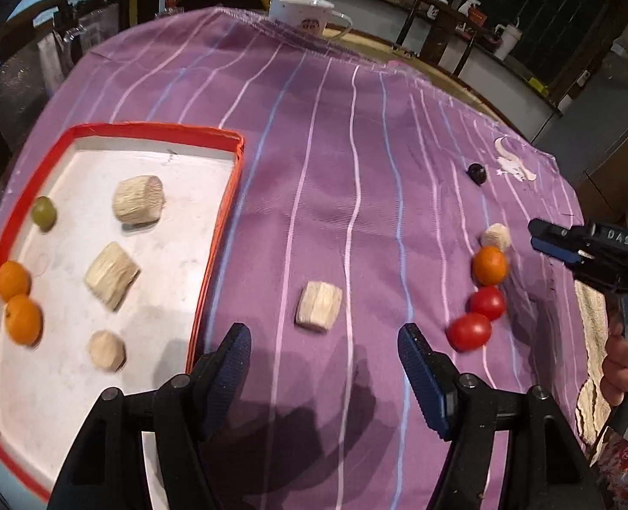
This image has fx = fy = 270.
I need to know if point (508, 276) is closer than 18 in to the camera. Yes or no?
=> Yes.
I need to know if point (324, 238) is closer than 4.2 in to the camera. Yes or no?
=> No.
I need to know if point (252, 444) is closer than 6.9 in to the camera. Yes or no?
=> Yes.
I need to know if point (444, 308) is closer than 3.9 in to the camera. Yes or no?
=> No.
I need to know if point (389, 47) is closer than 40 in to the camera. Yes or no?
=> Yes.
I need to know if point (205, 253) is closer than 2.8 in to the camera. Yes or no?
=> No.
